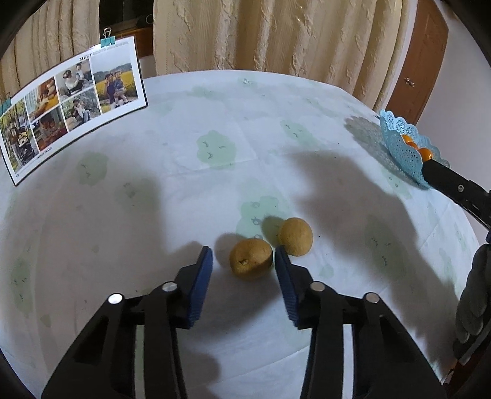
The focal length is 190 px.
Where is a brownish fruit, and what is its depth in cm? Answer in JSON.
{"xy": [251, 257], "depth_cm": 10.8}
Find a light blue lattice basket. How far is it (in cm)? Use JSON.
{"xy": [401, 150], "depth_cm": 20.5}
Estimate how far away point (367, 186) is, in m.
0.193
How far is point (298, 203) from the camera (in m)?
0.165
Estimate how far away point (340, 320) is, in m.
0.053
